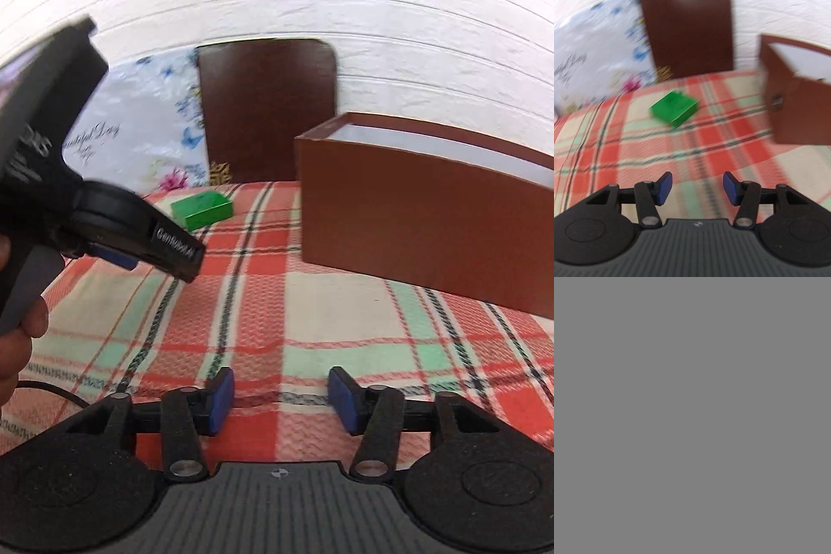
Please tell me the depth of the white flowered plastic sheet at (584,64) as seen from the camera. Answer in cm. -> Around 29 cm
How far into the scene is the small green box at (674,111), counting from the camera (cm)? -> Around 24 cm
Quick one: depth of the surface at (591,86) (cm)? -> Around 33 cm
